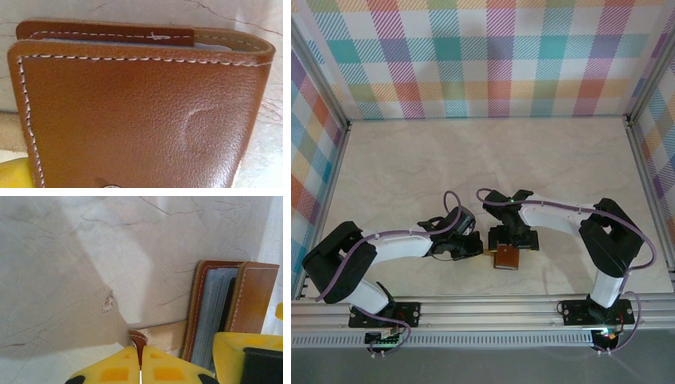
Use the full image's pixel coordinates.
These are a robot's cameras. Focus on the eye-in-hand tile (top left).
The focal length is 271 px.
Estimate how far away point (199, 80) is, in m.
0.073
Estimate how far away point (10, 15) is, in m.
0.088
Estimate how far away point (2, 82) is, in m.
0.102
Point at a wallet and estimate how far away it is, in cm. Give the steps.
Pixel: (141, 109)
Edge pixels: (21, 125), (250, 134)
Apparent size = √((250 − 21)² + (134 − 125)²) = 229 px
Actual size ≈ 6.9 cm
Depth = focal length × actual size / apparent size = 271 × 6.9 / 229 = 8.2 cm
